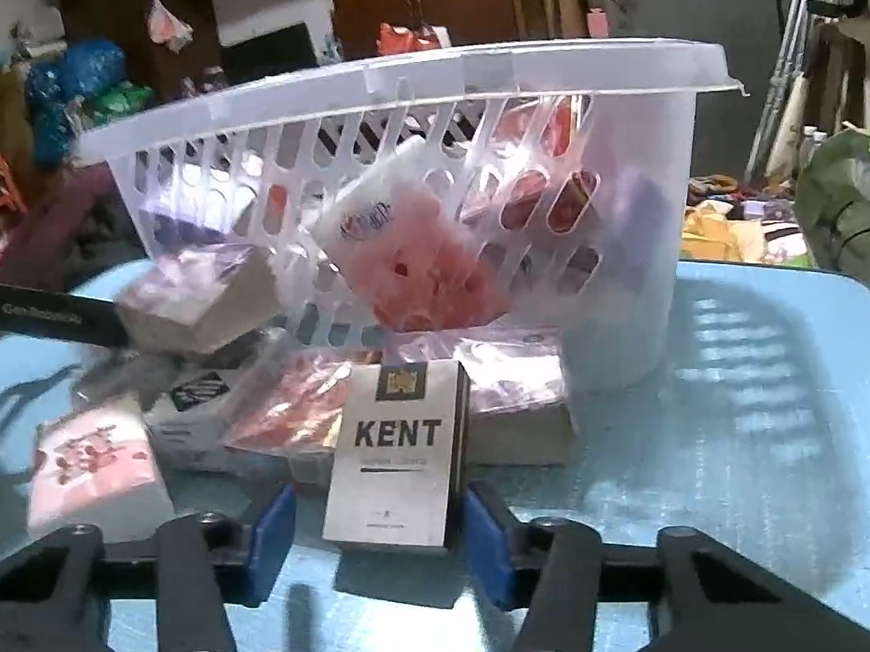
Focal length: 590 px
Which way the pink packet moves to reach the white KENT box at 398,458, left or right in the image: right.
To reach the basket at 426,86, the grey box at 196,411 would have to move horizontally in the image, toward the right.
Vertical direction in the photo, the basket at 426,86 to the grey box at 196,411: down.
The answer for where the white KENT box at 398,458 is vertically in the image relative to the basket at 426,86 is down.
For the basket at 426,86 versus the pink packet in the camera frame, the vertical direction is up.
